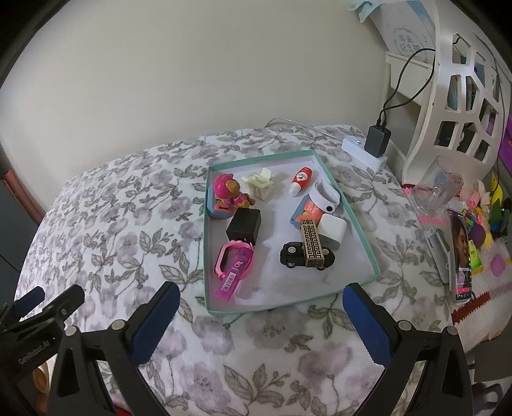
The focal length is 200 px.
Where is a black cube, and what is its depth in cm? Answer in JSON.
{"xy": [245, 226], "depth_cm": 28.7}
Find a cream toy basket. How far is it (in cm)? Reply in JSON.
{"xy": [259, 183], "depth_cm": 33.6}
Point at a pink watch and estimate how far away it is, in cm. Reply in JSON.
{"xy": [234, 264], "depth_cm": 25.3}
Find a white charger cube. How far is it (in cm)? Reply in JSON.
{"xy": [333, 230], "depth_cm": 26.9}
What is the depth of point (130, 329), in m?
0.061
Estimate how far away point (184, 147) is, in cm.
51.8
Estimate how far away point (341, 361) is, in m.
0.184
